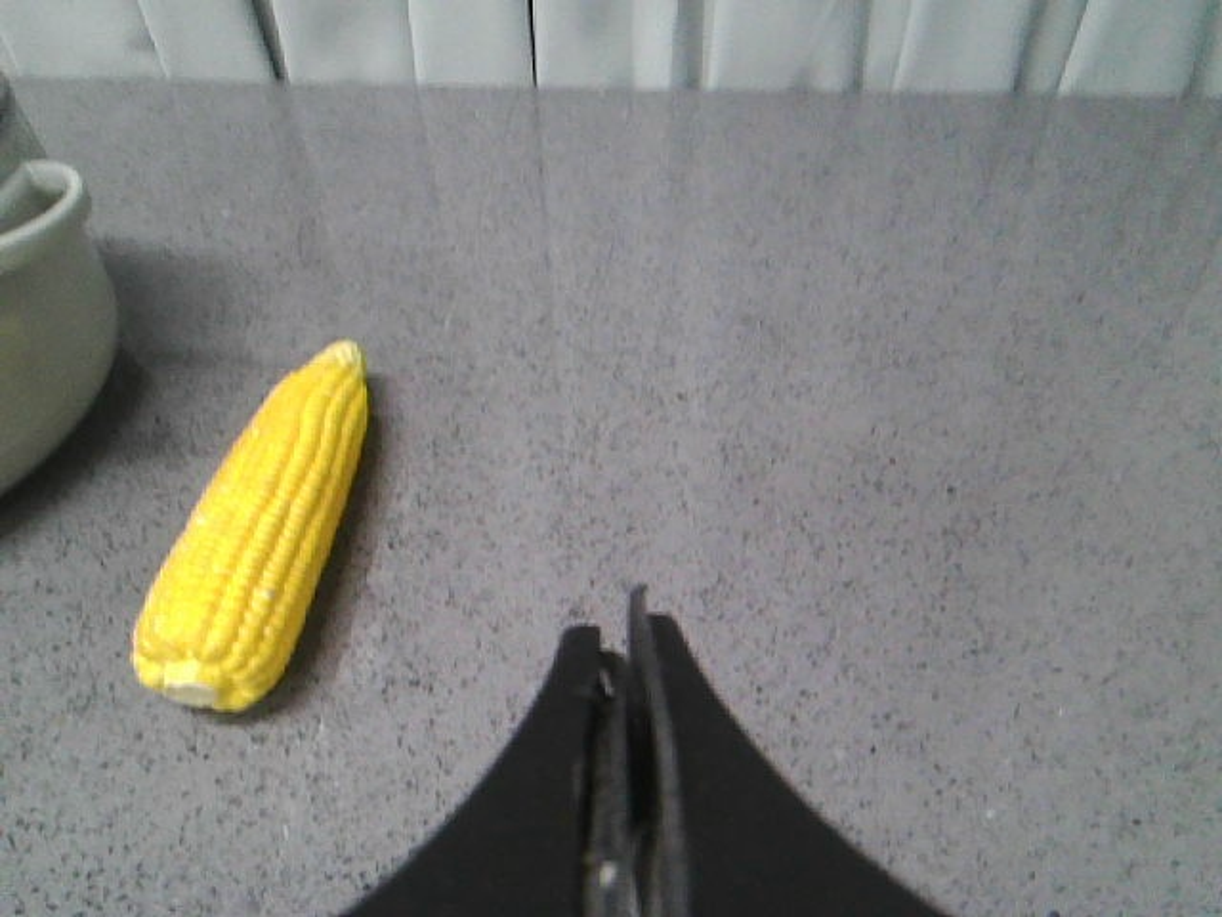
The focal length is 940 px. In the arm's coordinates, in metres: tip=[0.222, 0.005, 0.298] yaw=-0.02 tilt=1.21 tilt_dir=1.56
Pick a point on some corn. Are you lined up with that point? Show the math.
Corn: pixel (218, 629)
Spot straight below the gripper: below the image
Error right in the image ≈ -0.133 m
Error up in the image ≈ 0.122 m
Image right, in the arm's axes = (cos(yaw), sin(yaw)) = (cos(-0.02), sin(-0.02)) = (1.000, -0.020)
Image up, in the arm's axes = (-sin(yaw), cos(yaw)) = (0.020, 1.000)
Move = error right × image right + error up × image up = -0.133 × (1.000, -0.020) + 0.122 × (0.020, 1.000) = (-0.131, 0.125) m
New position = tip + move = (0.222, 0.005) + (-0.131, 0.125) = (0.091, 0.130) m
Distance to move = √((-0.131)² + 0.125²) = 0.181 m
Lined up (within 0.02 m)? 0.181 ≥ 0.02, so no
